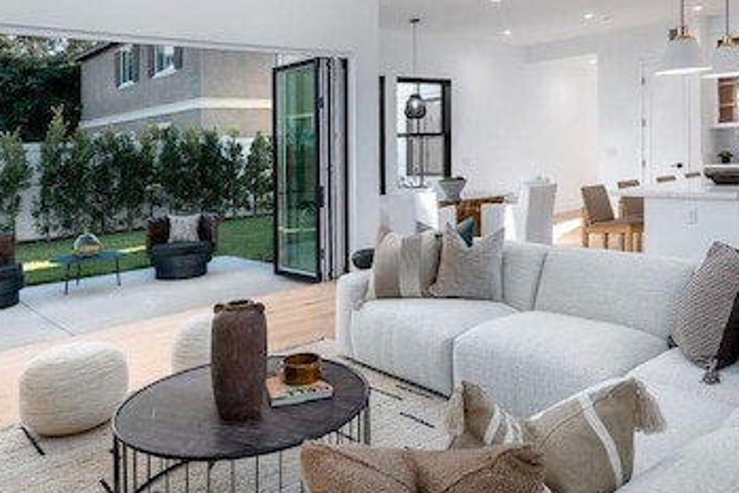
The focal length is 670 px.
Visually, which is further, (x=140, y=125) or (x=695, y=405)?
(x=140, y=125)

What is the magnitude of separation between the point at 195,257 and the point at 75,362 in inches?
162

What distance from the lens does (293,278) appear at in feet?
23.2

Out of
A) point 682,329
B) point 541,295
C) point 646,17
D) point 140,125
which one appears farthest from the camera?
point 140,125

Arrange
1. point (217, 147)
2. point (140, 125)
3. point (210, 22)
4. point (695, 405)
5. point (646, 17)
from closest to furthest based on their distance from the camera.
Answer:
point (695, 405) → point (210, 22) → point (646, 17) → point (217, 147) → point (140, 125)

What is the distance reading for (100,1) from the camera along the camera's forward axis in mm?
5080

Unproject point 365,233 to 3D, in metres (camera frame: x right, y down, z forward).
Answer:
(-0.03, -0.15, 6.73)

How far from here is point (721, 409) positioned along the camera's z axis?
7.05 ft

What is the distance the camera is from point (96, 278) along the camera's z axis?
761 centimetres

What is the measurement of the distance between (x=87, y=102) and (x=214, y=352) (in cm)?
1340

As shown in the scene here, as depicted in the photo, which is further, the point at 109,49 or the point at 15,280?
the point at 109,49

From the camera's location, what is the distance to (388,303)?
3852 millimetres

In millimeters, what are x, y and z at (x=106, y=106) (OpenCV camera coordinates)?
(-5216, -2833, 13547)

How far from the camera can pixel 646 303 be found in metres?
3.05

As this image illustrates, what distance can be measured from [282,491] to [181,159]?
8.18 metres

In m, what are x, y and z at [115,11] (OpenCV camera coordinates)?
(-1.95, -1.82, 5.14)

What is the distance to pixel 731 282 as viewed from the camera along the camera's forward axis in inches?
97.3

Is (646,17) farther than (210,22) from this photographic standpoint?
Yes

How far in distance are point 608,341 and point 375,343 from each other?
1366 millimetres

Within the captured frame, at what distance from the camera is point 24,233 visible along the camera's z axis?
31.4ft

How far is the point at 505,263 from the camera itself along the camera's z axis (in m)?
3.79

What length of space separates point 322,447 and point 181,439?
4.22 feet

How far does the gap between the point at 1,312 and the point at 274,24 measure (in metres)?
3.46
